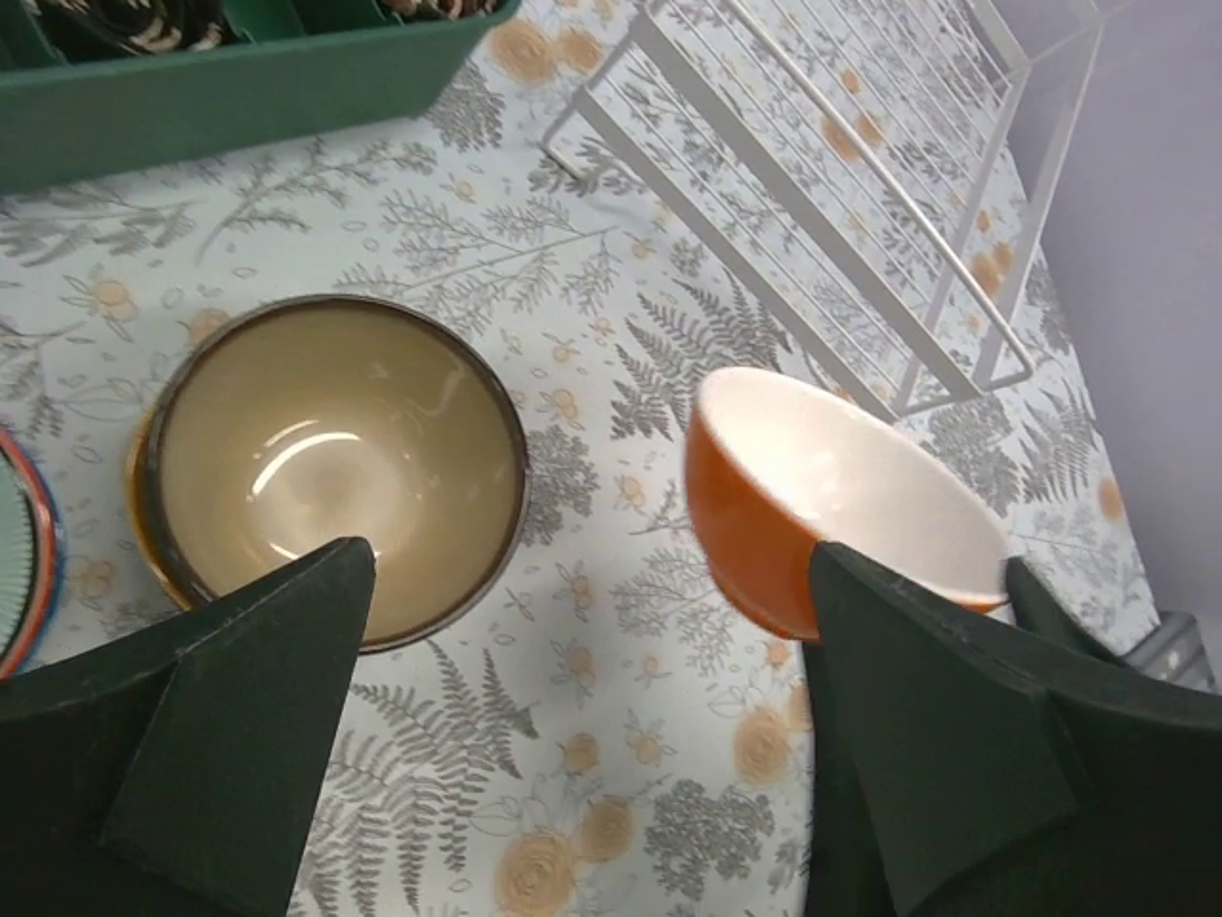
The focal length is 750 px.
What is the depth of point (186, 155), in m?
0.307
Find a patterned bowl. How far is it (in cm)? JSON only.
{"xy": [31, 535], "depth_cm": 19.7}
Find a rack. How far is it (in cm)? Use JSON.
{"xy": [728, 132], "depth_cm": 33.9}
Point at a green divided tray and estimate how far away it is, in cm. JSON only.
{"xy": [316, 65], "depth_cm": 27.8}
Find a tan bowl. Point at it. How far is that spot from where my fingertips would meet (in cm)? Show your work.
Where the fingertips would meet: at (589, 556), depth: about 14.9 cm
Tan bowl: at (329, 419), depth: about 26.6 cm
Forward = object depth - fingertip depth = 26.6 - 14.9 = 11.7 cm
Right of the fingertips: about -9.3 cm
Down from the fingertips: about -3.4 cm
Total distance = sqrt(forward^2 + right^2 + down^2) = sqrt(11.7^2 + (-9.3)^2 + (-3.4)^2) = 15.3 cm
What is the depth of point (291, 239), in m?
0.331
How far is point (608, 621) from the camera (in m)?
0.381
